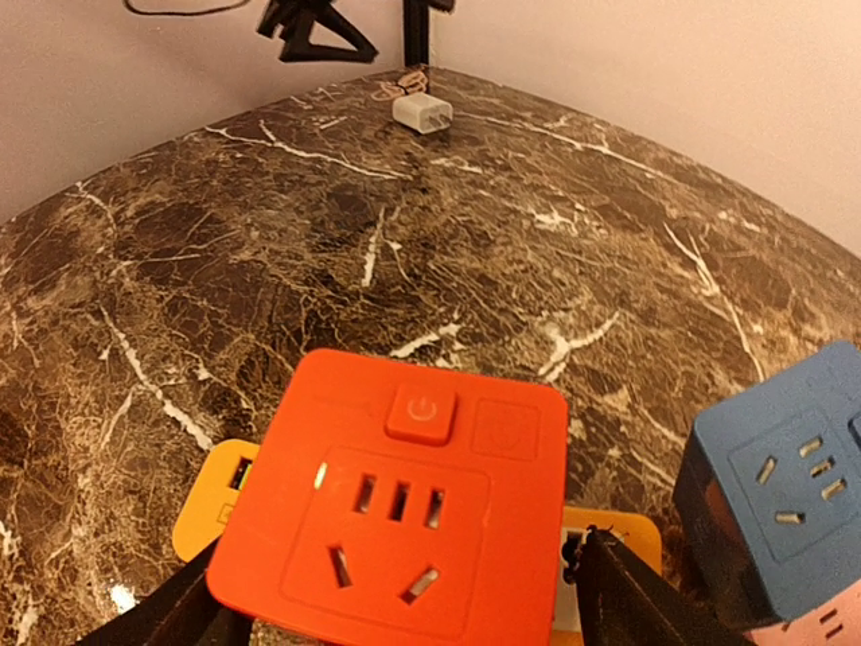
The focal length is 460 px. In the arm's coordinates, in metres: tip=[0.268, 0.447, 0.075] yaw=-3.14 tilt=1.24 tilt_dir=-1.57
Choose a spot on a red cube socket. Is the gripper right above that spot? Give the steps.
Red cube socket: at (396, 518)
Spot straight below the gripper: (419, 558)
Gap right in the picture ~ -0.004 m
Gap up in the picture ~ 0.000 m
Picture right, in the arm's axes = (cos(yaw), sin(yaw)) = (cos(-3.14), sin(-3.14)) = (-1.000, -0.002)
Picture up, in the arm's axes = (-sin(yaw), cos(yaw)) = (0.002, -1.000)
Move = gap right * picture right + gap up * picture up = -0.004 * (-1.000, -0.002) + 0.000 * (0.002, -1.000) = (0.004, 0.000) m
Goal = tip + move = (0.268, 0.447) + (0.004, 0.000) = (0.272, 0.447) m
Distance to move = sqrt(0.004**2 + 0.000**2) = 0.004 m
Lined up (within 0.02 m)? 0.004 < 0.02, so yes
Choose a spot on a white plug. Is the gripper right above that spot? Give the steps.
White plug: at (423, 113)
Spot straight below the gripper: (419, 558)
Gap right in the picture ~ 0.003 m
Gap up in the picture ~ 0.396 m
Picture right, in the arm's axes = (cos(yaw), sin(yaw)) = (cos(-3.14), sin(-3.14)) = (-1.000, -0.002)
Picture up, in the arm's axes = (-sin(yaw), cos(yaw)) = (0.002, -1.000)
Move = gap right * picture right + gap up * picture up = 0.003 * (-1.000, -0.002) + 0.396 * (0.002, -1.000) = (-0.002, -0.396) m
Goal = tip + move = (0.268, 0.447) + (-0.002, -0.396) = (0.266, 0.051) m
Distance to move = sqrt((-0.002)**2 + (-0.396)**2) = 0.396 m
Lined up (within 0.02 m)? 0.396 >= 0.02, so no
